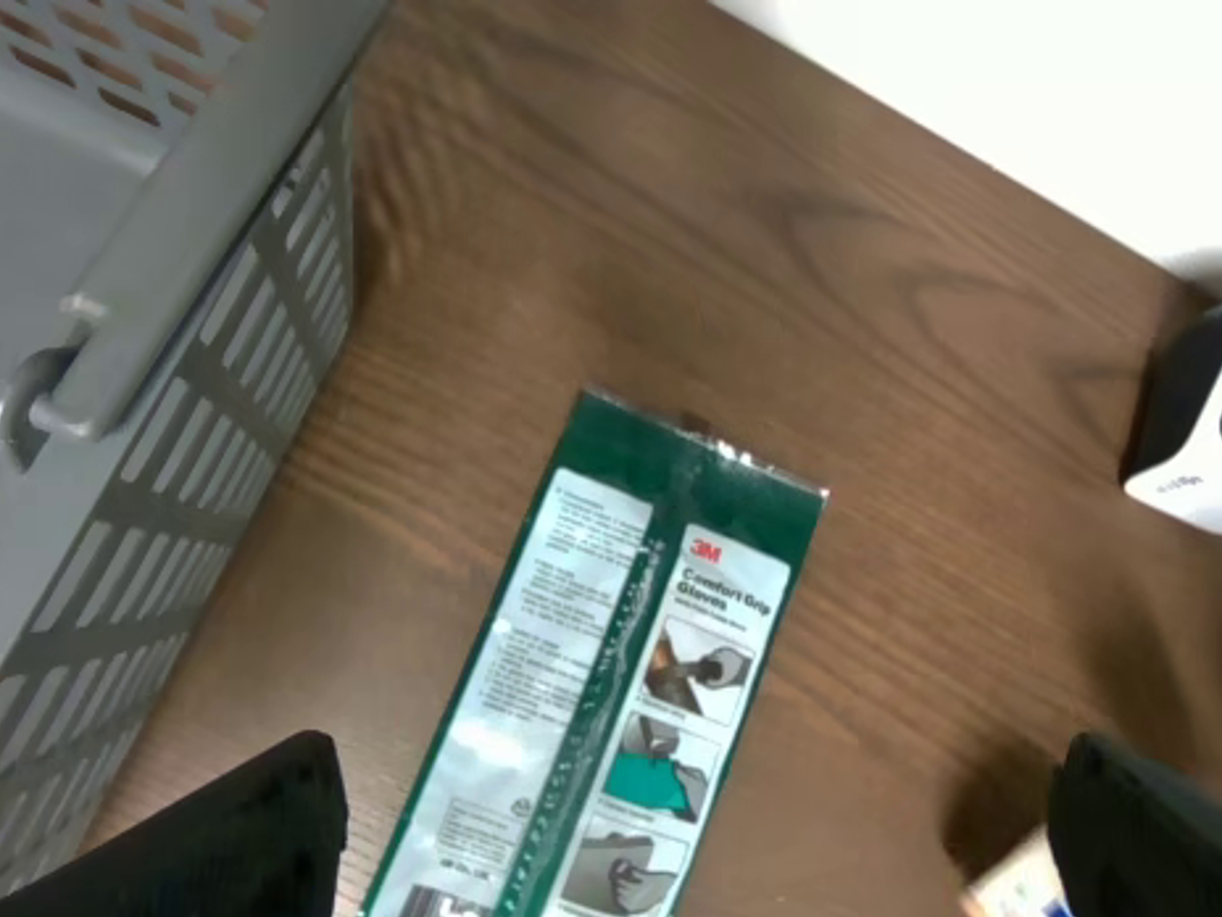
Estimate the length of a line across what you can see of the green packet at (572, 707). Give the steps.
True size ≈ 13.6 cm
Edge pixels: (467, 664), (727, 772)
Size in pixels = sqrt((727 - 467)^2 + (772 - 664)^2) = 282 px
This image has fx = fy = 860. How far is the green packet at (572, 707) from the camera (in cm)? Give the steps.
Depth = focal length * true size / size in pixels = 860 * 13.6 / 282 = 41.5 cm
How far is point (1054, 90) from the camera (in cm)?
45.6
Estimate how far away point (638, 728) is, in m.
0.40
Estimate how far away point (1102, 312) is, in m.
0.53
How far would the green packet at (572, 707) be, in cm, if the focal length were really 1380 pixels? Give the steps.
Depth = focal length * true size / size in pixels = 1380 * 13.6 / 282 = 66.6 cm
